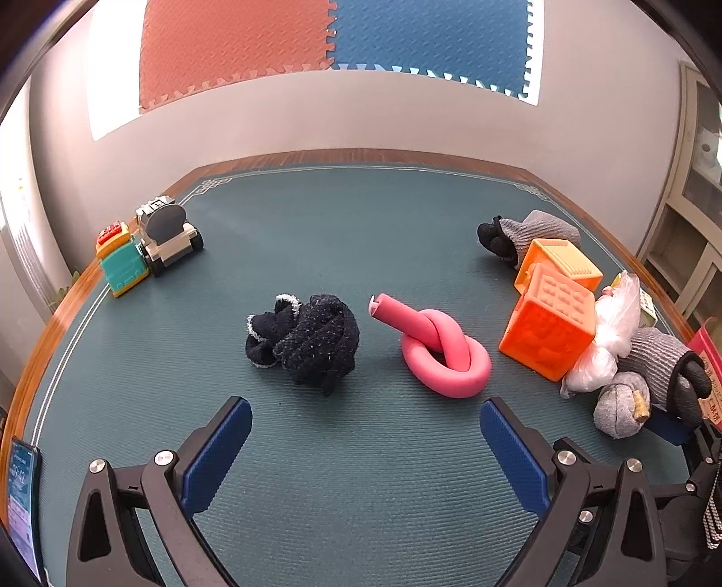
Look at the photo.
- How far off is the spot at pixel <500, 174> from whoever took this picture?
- 0.542 meters
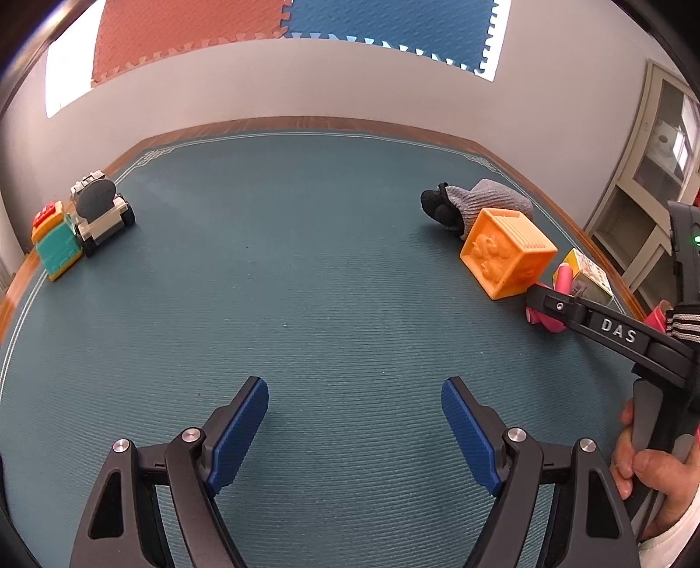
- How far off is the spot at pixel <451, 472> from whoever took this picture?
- 0.111 meters
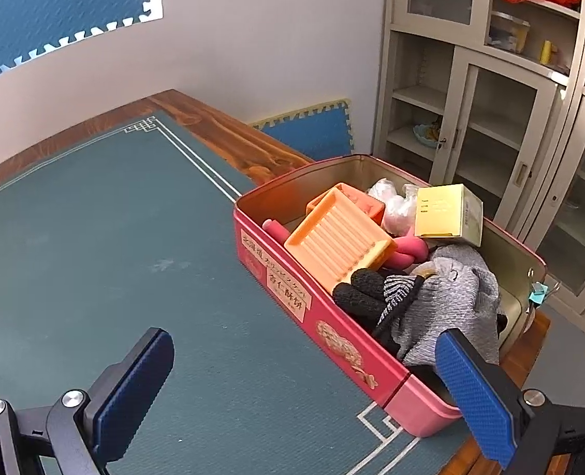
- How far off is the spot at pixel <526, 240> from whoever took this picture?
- 1.082 meters
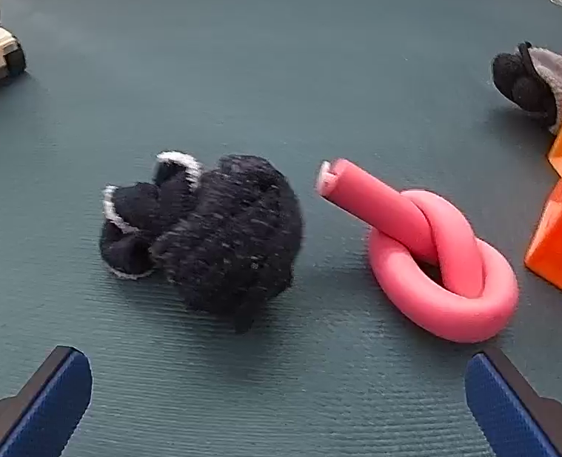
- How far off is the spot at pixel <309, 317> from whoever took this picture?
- 0.156 meters
